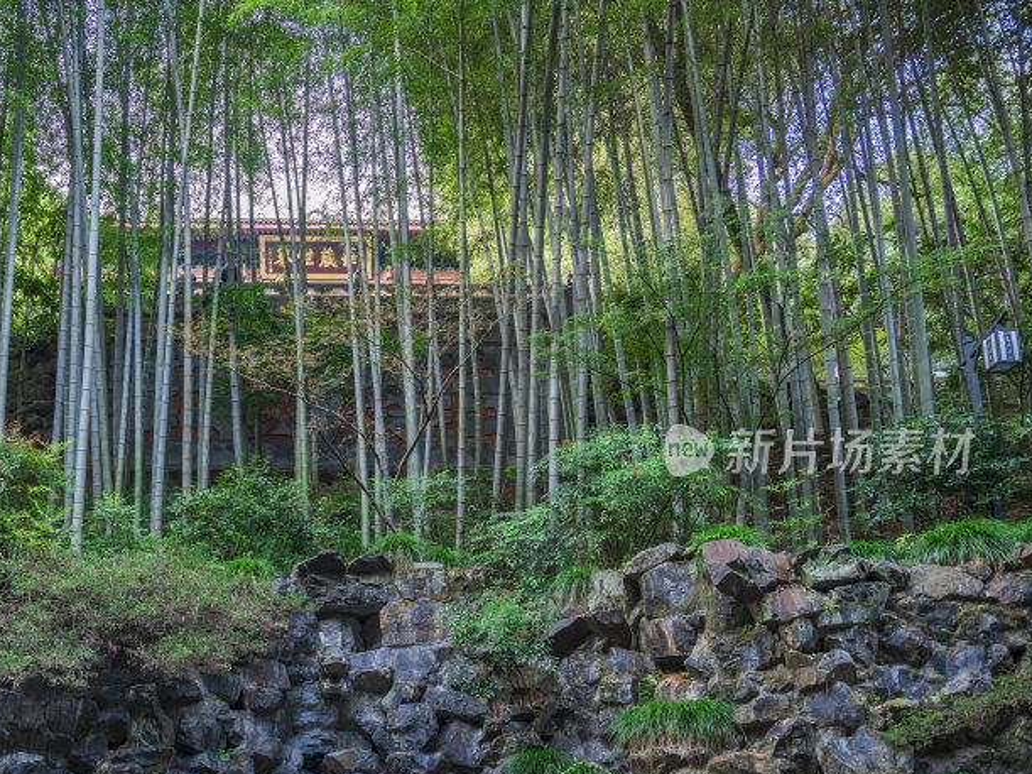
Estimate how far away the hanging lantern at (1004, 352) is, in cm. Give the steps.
Endpoints: (1002, 326), (1002, 372)
Actual span ≈ 27.9 cm
Span in the image = 372 - 326 = 46 px
Focal length ≈ 1080 px
Distance = focal length * actual span / span in the image = 1080 * 27.9 / 46 = 655.0 cm
